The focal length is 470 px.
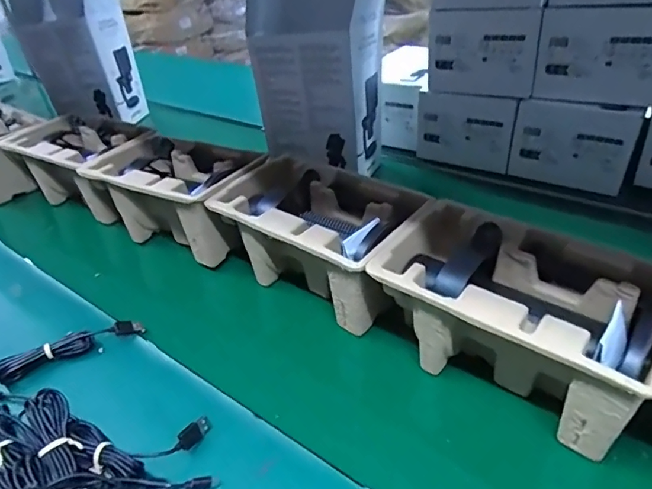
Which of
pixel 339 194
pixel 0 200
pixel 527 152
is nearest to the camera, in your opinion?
pixel 339 194

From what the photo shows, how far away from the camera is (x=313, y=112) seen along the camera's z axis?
0.657 m

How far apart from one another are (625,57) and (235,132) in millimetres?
875

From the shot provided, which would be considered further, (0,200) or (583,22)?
(0,200)

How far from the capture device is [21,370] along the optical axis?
1.545 ft

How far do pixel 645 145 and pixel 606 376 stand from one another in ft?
1.523

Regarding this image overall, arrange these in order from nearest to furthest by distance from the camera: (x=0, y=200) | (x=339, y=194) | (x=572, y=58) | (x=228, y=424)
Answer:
(x=228, y=424)
(x=339, y=194)
(x=572, y=58)
(x=0, y=200)

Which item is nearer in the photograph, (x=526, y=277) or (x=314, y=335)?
(x=526, y=277)

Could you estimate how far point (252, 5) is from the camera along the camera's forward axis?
640 millimetres

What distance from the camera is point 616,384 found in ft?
0.987

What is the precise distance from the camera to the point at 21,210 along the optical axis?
804mm

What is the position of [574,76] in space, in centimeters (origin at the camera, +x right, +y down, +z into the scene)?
(32.6, -22.0, 61.0)

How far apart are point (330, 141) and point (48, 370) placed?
0.453 m

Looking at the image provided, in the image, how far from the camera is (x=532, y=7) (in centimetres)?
58.7

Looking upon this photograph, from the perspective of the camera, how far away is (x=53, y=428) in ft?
1.299

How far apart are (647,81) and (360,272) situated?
0.468m

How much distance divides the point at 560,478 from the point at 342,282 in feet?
0.826

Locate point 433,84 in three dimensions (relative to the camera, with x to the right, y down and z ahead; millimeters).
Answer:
(164, -244, 706)

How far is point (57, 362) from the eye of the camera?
48.1 centimetres

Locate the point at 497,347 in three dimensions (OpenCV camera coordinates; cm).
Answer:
(15.2, 9.1, 41.5)

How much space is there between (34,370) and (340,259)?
33.5 cm

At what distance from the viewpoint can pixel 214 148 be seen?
0.641 m
